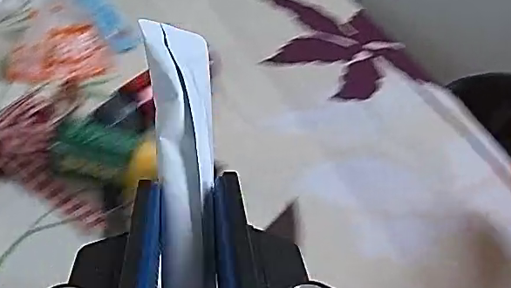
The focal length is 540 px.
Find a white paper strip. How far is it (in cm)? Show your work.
Location: (179, 140)
Edge pixels: (159, 183), (215, 179)
Span in the image = sqrt((215 - 159)^2 + (183 - 179)^2) = 56 px
Physical span ≈ 1.3 cm
Distance from the camera = focal length * physical span / span in the image = 540 * 1.3 / 56 = 12.5 cm
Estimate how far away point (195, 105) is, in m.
0.137
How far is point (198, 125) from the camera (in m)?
0.132
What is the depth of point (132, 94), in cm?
23.9
